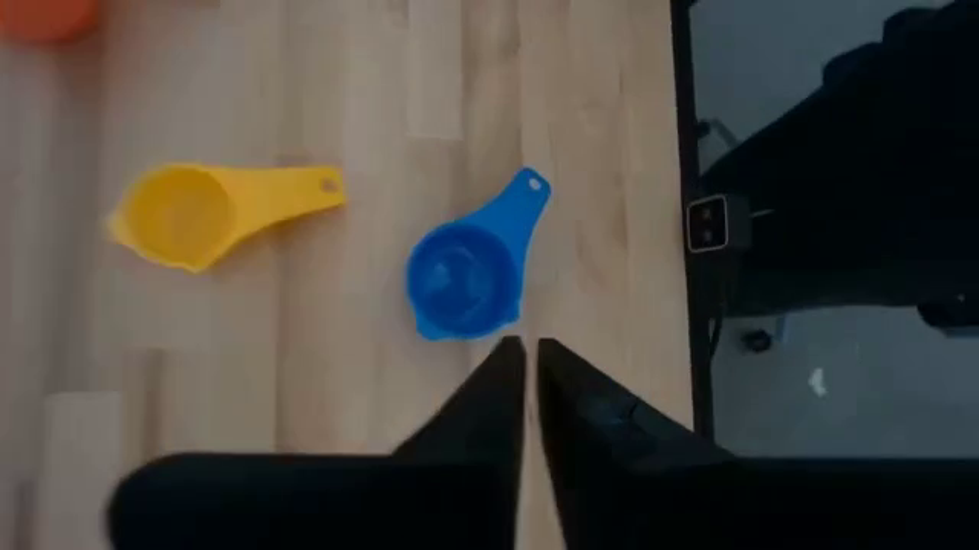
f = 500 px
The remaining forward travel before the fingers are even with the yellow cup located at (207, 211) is 23.0 centimetres.
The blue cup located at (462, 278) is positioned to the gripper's left.
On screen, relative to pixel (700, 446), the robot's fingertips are higher.
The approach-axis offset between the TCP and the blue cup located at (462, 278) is 25.7 centimetres.
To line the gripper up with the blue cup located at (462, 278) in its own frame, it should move 3.4 centimetres left and 7.2 centimetres down.
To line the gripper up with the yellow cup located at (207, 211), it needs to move 20.3 centimetres left.
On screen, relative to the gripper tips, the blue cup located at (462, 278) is higher.
